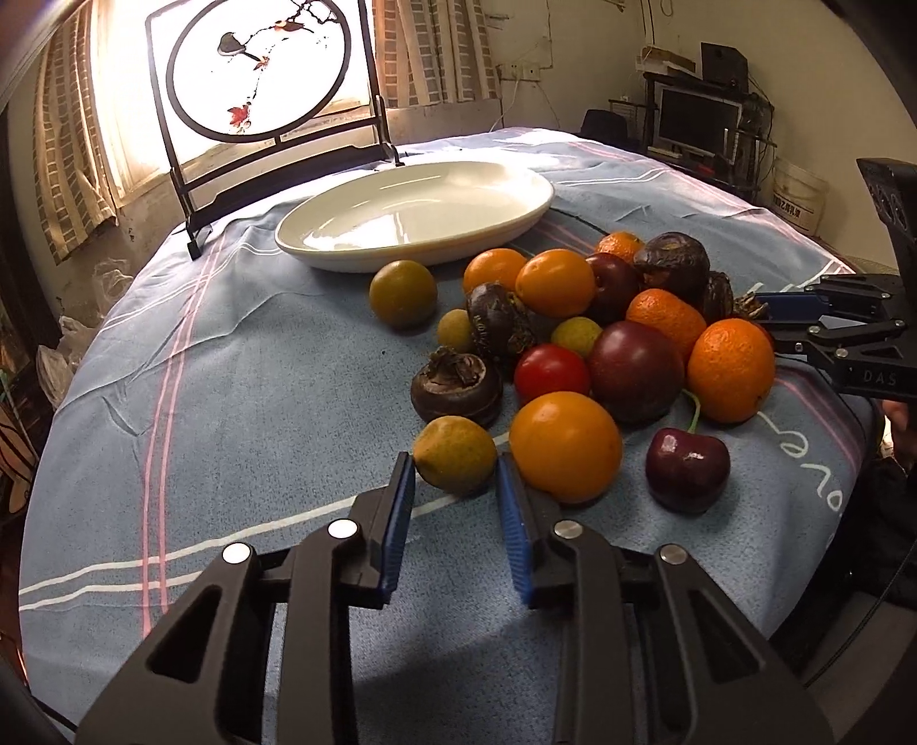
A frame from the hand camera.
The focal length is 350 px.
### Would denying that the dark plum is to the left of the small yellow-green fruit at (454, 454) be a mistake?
No

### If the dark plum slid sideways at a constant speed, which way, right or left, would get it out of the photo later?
Left

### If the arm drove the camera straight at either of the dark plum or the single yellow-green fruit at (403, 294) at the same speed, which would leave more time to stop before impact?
The single yellow-green fruit

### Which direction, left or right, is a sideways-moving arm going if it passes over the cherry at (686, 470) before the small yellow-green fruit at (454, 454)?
Left

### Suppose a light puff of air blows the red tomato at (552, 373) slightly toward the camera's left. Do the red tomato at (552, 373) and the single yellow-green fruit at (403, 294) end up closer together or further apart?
Closer together

